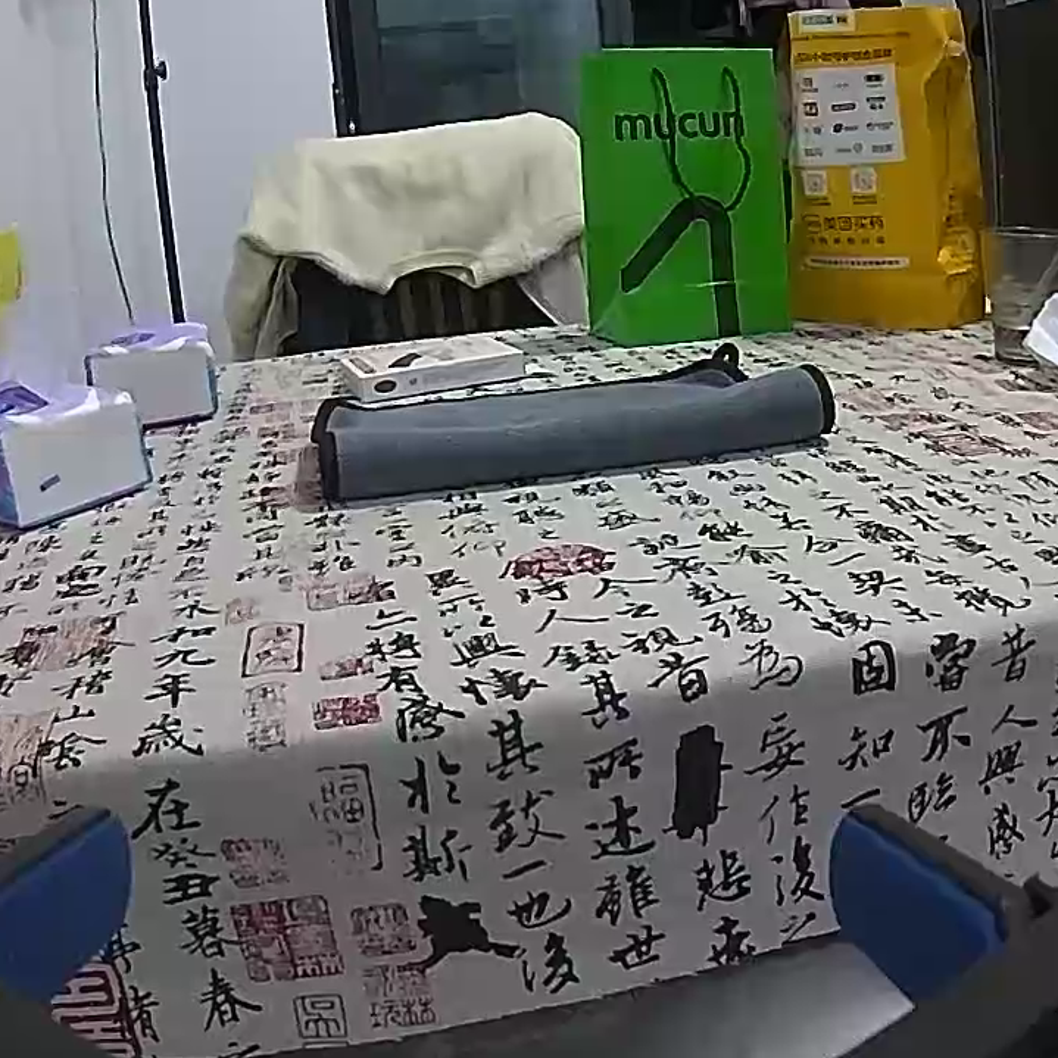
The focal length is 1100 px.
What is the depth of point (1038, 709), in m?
0.383
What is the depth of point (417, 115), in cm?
234.9
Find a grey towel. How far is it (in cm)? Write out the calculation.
Position in the image: (574, 434)
Edge pixels: (316, 459), (829, 387)
Apparent size = sqrt((829 - 316)**2 + (459 - 387)**2) = 518 px
Physical size ~ 29.0 cm
Distance = focal length * physical size / apparent size = 1100 * 29.0 / 518 = 61.6 cm
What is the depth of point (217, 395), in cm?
91.5
